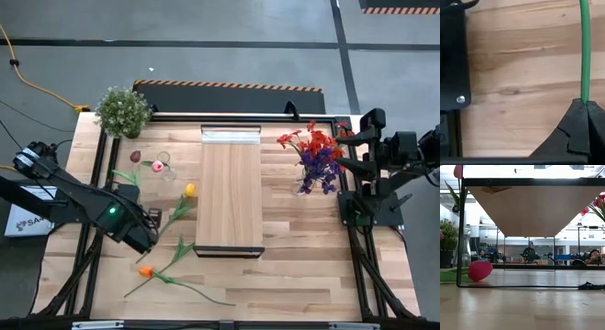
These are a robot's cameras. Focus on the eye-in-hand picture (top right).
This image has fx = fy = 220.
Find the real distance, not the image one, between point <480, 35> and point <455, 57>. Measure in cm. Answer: 4.1 centimeters
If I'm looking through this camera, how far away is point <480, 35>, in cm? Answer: 28.5 centimeters
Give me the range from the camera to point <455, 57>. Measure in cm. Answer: 26.7 centimeters
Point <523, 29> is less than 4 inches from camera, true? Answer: nope
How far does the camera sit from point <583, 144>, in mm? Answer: 64 millimeters
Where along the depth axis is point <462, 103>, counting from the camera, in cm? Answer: 26.3 centimeters
